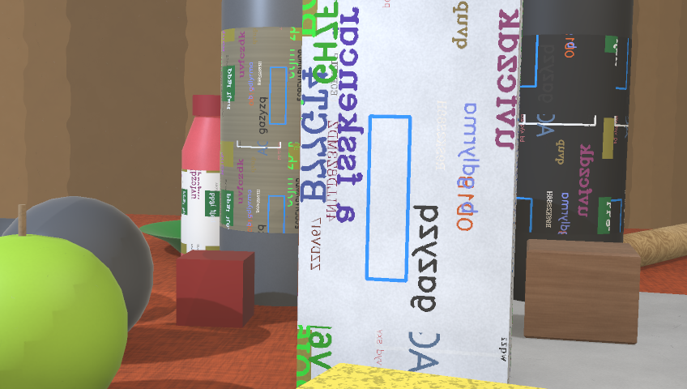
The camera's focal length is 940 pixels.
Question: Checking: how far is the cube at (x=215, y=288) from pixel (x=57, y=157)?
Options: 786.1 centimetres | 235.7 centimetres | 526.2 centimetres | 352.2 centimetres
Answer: 235.7 centimetres

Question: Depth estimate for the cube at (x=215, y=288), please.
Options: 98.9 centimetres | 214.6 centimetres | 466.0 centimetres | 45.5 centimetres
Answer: 45.5 centimetres

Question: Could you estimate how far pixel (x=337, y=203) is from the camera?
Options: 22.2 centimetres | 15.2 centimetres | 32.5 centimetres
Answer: 32.5 centimetres

